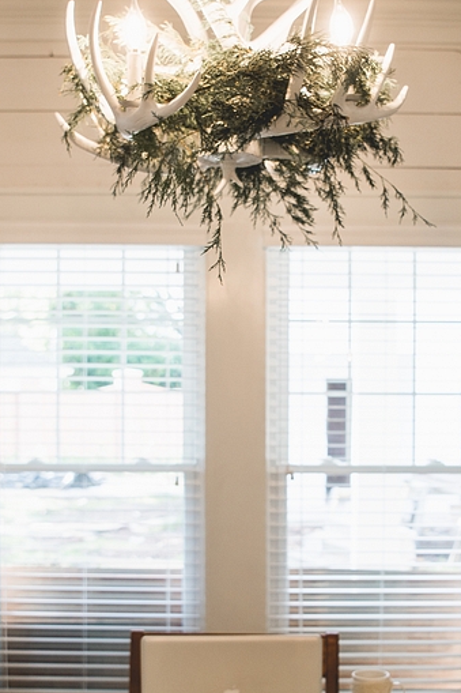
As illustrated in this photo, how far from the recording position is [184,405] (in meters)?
3.50

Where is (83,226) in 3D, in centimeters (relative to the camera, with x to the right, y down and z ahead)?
(-52, -42, 347)

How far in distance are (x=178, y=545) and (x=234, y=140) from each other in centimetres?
206

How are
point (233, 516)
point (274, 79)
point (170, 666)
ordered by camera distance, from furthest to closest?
point (233, 516) > point (170, 666) > point (274, 79)

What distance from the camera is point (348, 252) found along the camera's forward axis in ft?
11.5

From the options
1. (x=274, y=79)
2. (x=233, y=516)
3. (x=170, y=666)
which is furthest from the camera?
(x=233, y=516)

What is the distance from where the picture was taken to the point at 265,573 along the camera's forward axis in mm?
3430

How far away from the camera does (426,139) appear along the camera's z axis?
3561mm

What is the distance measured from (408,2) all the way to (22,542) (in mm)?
2373

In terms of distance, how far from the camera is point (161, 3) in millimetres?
3480

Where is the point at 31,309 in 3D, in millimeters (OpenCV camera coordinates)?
(-713, -129, 3499)

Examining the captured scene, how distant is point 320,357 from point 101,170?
3.38 ft

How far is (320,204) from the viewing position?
3.50 metres

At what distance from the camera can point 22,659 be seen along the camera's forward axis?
3473 millimetres

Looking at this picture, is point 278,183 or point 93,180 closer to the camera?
point 278,183

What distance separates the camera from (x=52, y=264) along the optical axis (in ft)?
11.5

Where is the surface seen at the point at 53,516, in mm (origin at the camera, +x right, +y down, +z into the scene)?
(-644, 620, 3491)

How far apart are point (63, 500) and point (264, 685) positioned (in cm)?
160

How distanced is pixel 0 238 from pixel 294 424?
123cm

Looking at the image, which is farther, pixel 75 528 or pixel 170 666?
pixel 75 528

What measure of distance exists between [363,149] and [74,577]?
2174 mm

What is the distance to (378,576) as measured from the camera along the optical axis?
3.45 m
